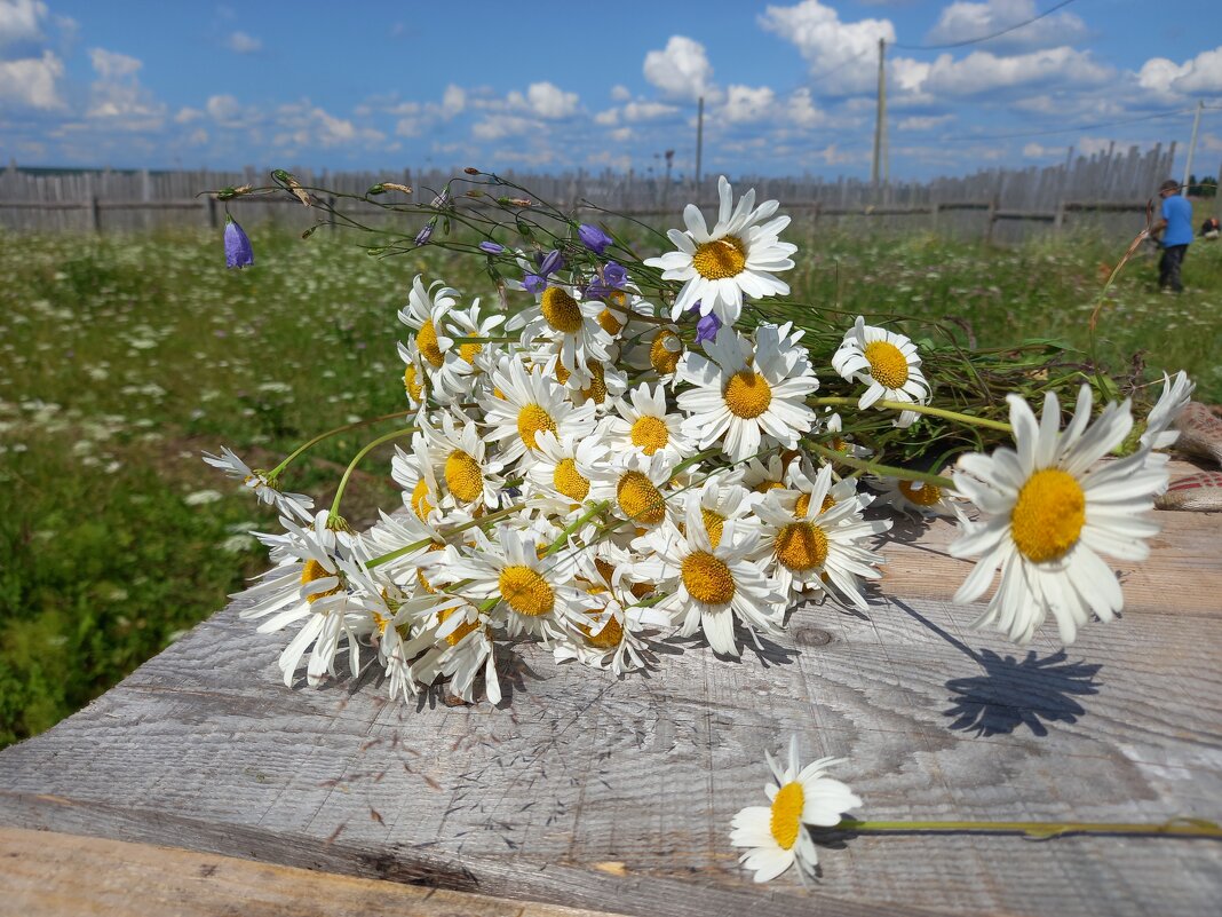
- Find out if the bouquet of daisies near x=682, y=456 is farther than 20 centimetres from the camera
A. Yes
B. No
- A.
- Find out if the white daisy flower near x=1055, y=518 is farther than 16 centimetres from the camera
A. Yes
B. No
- A.
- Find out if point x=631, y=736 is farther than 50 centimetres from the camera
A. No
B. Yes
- A.
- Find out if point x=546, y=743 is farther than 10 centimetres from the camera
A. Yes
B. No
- A.
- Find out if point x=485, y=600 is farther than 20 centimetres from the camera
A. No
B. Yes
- B.
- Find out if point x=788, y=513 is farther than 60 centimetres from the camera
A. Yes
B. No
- B.
